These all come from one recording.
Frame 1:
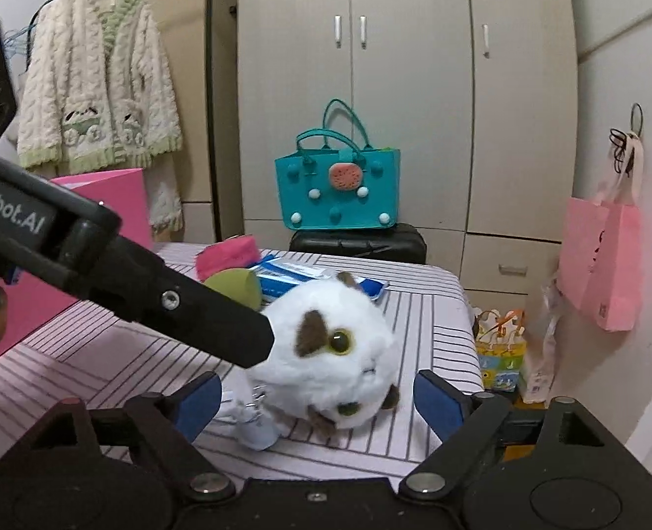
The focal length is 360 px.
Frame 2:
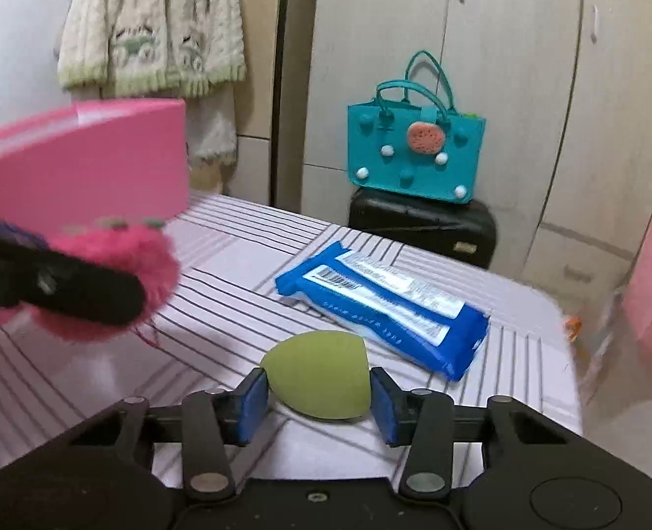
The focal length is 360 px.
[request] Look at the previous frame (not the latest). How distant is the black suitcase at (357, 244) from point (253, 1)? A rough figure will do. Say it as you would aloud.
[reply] thirty-three inches
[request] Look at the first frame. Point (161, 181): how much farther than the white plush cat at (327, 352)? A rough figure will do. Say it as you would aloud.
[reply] forty-two inches
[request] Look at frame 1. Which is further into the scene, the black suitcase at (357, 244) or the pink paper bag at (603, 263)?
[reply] the black suitcase
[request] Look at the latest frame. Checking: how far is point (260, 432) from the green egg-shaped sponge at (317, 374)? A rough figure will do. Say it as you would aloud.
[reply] two inches
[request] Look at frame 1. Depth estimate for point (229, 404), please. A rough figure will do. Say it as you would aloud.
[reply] eight inches
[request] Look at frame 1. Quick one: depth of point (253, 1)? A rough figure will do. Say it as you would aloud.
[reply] thirty-six inches
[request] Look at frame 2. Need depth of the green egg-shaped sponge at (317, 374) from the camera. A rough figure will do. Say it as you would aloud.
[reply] six inches
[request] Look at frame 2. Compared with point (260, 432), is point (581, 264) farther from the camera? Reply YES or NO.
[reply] YES
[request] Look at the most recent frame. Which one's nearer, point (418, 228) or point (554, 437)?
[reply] point (554, 437)
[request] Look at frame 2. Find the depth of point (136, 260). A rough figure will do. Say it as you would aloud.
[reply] four inches
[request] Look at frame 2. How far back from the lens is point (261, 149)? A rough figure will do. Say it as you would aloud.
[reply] forty-eight inches
